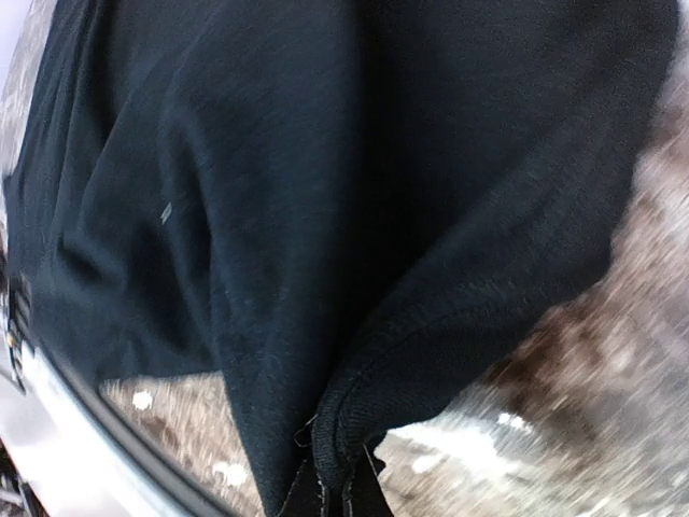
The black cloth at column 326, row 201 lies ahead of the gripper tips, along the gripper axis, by 2.7 inches.
